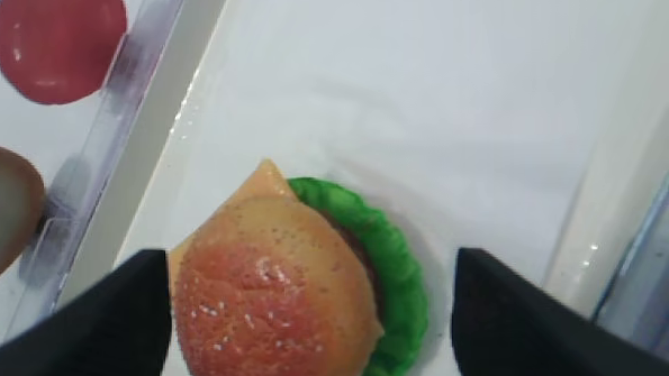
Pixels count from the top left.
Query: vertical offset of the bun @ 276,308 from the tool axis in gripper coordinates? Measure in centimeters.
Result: It's 4.8 cm down in the gripper's frame.
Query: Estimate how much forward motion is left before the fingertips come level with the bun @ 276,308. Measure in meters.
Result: Estimated 0.058 m.
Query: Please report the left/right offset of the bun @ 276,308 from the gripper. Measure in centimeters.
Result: 1.2 cm to the left or so.
